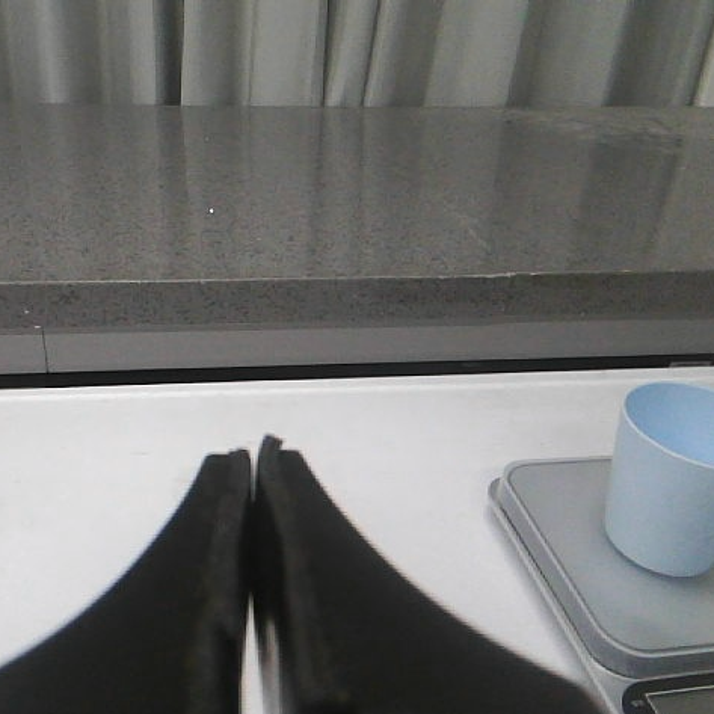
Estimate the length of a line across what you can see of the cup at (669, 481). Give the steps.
Actual size: about 10.1 cm
Opposite edges: (669, 382), (669, 574)
Apparent size = 574 - 382 = 192 px
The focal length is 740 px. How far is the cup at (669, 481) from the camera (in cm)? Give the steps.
Depth = focal length * actual size / apparent size = 740 * 10.1 / 192 = 38.9 cm
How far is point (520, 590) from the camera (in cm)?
43.4
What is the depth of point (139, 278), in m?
0.57
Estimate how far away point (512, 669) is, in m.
0.06
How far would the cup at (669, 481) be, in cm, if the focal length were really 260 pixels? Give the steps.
Depth = focal length * actual size / apparent size = 260 * 10.1 / 192 = 13.7 cm
